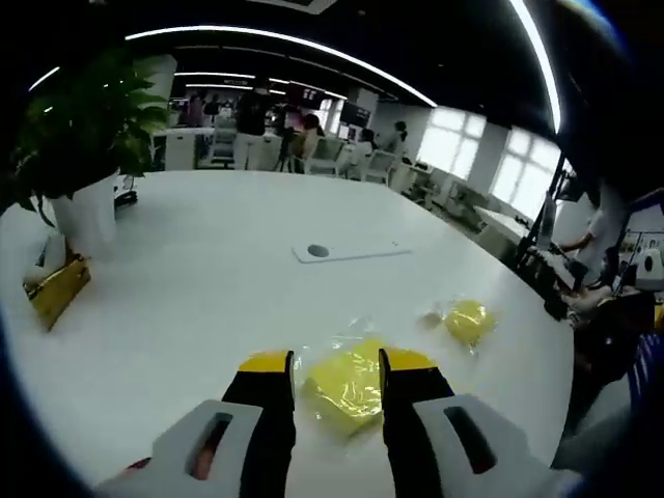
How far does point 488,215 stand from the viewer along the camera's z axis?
1.765 meters

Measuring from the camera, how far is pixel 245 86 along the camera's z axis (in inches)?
176.49

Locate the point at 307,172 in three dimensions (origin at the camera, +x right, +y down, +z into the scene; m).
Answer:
(-0.337, -0.917, 2.506)

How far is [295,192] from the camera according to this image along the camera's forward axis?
692 millimetres

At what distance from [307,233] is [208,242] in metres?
0.207

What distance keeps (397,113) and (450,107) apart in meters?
1.656

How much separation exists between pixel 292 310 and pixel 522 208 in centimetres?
499.5

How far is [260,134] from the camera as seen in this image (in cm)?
225.6

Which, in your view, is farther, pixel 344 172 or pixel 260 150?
pixel 344 172

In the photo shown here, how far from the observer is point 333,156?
102.75 inches

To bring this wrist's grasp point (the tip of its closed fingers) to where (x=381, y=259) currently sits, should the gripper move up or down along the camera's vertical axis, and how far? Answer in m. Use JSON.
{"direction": "up", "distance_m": 0.029}

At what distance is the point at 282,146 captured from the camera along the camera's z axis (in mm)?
2950

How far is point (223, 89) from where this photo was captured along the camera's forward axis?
14.010 feet

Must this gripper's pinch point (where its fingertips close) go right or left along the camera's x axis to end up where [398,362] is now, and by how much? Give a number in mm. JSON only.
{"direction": "right", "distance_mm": 30}

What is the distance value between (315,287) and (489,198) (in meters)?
4.910

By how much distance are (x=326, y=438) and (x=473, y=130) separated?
18.752 feet

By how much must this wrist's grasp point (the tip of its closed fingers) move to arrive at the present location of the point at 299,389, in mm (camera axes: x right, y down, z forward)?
(-34, 89, 61)

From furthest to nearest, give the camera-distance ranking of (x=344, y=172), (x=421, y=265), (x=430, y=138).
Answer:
(x=430, y=138)
(x=344, y=172)
(x=421, y=265)

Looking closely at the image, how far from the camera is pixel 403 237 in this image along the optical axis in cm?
59.0

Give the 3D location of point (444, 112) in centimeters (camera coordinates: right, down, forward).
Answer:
(274.8, -346.1, 426.7)

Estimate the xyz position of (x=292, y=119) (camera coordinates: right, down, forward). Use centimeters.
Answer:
(-63.6, -188.3, 275.6)

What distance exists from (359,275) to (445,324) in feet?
0.573

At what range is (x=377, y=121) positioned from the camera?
5.888 metres

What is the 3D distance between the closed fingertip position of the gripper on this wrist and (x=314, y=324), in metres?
0.151

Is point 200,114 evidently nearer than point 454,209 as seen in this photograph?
Yes

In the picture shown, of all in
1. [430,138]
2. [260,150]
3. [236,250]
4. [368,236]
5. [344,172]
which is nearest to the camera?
[236,250]

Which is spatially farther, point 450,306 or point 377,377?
point 450,306
